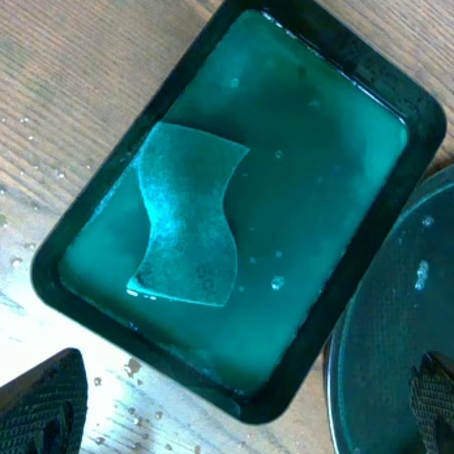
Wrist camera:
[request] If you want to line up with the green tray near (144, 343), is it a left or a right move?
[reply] Left
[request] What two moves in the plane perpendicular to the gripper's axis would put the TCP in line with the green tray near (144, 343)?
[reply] 7.1 cm to the left; 12.8 cm down
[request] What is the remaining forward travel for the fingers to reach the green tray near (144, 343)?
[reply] 15.2 cm
